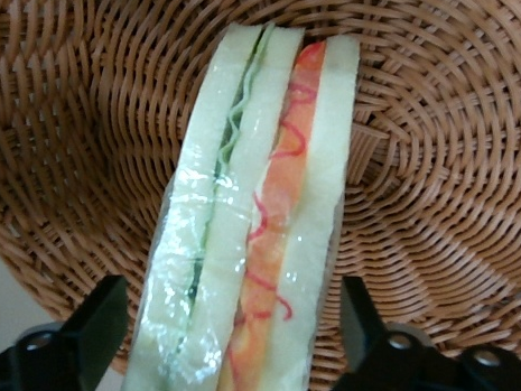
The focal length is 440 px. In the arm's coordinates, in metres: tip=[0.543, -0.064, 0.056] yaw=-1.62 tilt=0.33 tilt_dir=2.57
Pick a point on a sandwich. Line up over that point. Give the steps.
Sandwich: at (256, 212)
Spot straight below the gripper: (257, 221)
Offset right in the picture ≈ 0.012 m
Offset up in the picture ≈ 0.047 m
Picture right, in the arm's axes = (cos(yaw), sin(yaw)) = (cos(-1.62), sin(-1.62)) = (-0.049, -0.999)
Picture up, in the arm's axes = (-sin(yaw), cos(yaw)) = (0.999, -0.049)
Move = offset right × picture right + offset up × picture up = 0.012 × (-0.049, -0.999) + 0.047 × (0.999, -0.049) = (0.046, -0.014) m
New position = tip + move = (0.543, -0.064) + (0.046, -0.014) = (0.589, -0.078) m
Length of the move = √(0.046² + (-0.014)²) = 0.048 m
Lined up before moving (within 0.02 m)? 0.048 ≥ 0.02, so no
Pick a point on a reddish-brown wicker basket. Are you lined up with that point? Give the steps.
Reddish-brown wicker basket: at (467, 99)
Spot straight below the gripper: (257, 221)
Offset right in the picture ≈ 0.081 m
Offset up in the picture ≈ 0.064 m
Picture right, in the arm's axes = (cos(yaw), sin(yaw)) = (cos(-1.62), sin(-1.62)) = (-0.049, -0.999)
Picture up, in the arm's axes = (-sin(yaw), cos(yaw)) = (0.999, -0.049)
Move = offset right × picture right + offset up × picture up = 0.081 × (-0.049, -0.999) + 0.064 × (0.999, -0.049) = (0.060, -0.084) m
New position = tip + move = (0.543, -0.064) + (0.060, -0.084) = (0.603, -0.148) m
Length of the move = √(0.060² + (-0.084)²) = 0.103 m
Lined up (within 0.02 m)? 0.103 ≥ 0.02, so no
